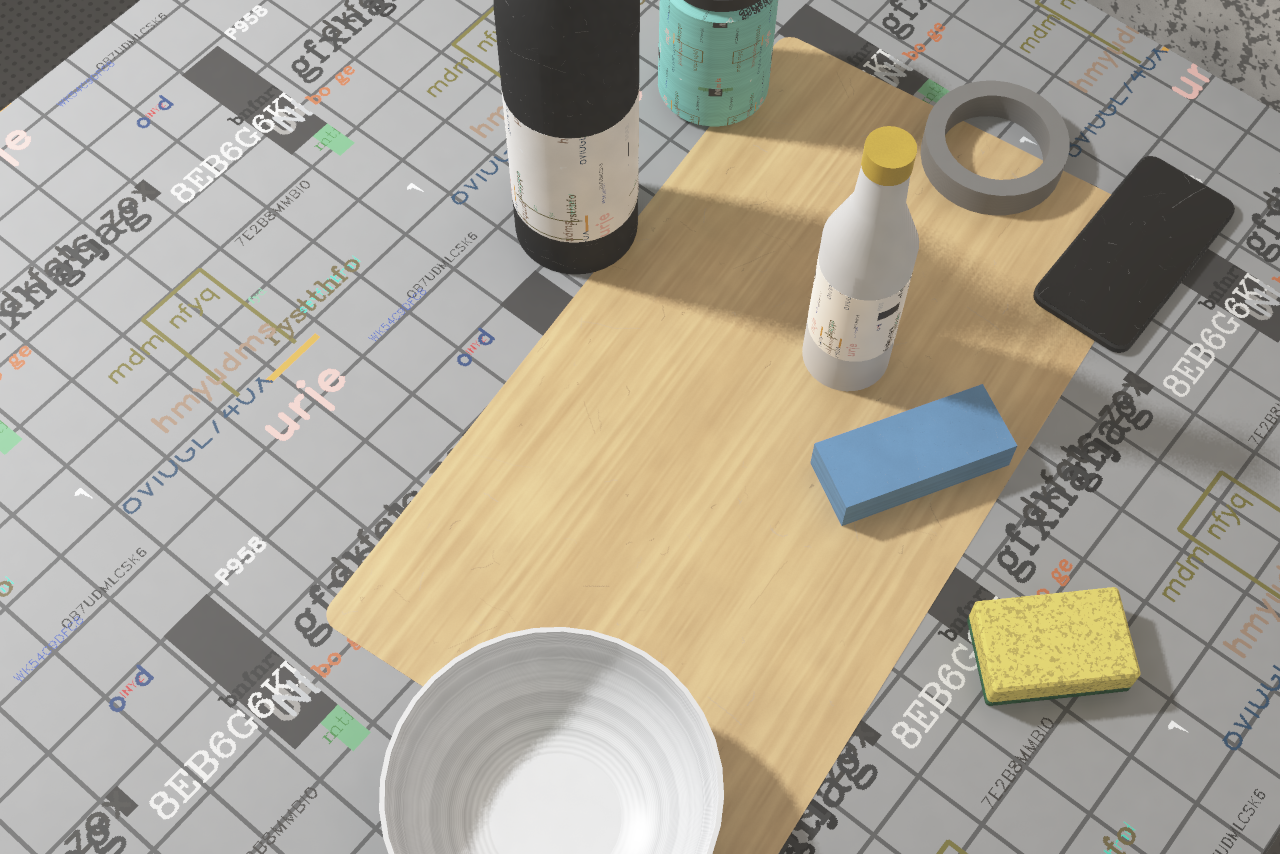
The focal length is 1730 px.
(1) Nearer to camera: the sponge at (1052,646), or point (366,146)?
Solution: The sponge at (1052,646)
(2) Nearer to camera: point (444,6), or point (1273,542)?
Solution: Point (1273,542)
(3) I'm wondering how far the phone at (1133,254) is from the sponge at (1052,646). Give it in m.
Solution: 0.3 m
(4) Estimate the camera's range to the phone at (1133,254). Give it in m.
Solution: 1.2 m
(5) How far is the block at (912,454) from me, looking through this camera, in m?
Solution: 1.1 m
